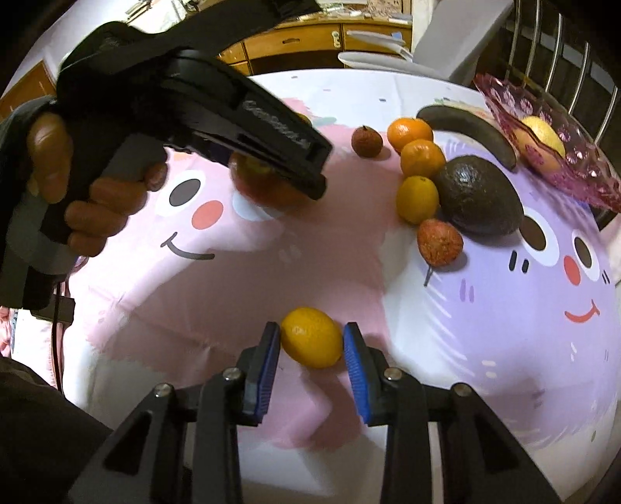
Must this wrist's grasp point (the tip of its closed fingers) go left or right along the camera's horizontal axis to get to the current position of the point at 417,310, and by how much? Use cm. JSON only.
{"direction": "right", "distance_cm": 6.7}

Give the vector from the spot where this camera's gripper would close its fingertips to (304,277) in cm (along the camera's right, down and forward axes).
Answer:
(-0.6, -2.9, 3.3)

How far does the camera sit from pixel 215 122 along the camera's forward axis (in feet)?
0.23

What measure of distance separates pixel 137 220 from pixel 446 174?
313 millimetres

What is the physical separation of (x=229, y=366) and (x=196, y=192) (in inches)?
7.03

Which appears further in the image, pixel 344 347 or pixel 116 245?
pixel 116 245

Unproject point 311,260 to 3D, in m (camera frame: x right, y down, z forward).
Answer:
(0.000, -0.005, 0.167)

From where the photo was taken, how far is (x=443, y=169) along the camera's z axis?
0.14 metres

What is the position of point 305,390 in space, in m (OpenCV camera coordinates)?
(-0.004, 0.075, 0.129)

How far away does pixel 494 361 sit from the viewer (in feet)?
0.38

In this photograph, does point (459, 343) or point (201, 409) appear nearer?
point (201, 409)

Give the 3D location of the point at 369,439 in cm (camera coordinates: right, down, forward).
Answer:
(3.4, 10.2, 11.0)

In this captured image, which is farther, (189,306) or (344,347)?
(189,306)

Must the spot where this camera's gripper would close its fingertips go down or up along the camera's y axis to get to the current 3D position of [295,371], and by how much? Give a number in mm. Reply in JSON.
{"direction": "down", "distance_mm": 27}

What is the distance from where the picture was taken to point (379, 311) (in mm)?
145

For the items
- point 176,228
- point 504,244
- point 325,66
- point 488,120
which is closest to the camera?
point 504,244

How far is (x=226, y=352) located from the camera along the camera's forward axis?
145mm

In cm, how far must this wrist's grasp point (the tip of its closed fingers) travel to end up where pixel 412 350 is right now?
6.3

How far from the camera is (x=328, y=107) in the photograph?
0.874ft

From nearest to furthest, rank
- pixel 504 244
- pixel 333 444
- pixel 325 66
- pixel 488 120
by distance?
pixel 333 444 → pixel 504 244 → pixel 488 120 → pixel 325 66

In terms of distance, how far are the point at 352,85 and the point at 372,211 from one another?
0.28 meters

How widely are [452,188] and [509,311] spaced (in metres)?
0.10

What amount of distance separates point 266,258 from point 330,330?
0.259ft

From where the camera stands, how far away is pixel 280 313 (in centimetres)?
15.3

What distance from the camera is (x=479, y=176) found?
0.412ft

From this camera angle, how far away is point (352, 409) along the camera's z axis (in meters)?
0.12

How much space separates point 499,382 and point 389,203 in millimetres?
161
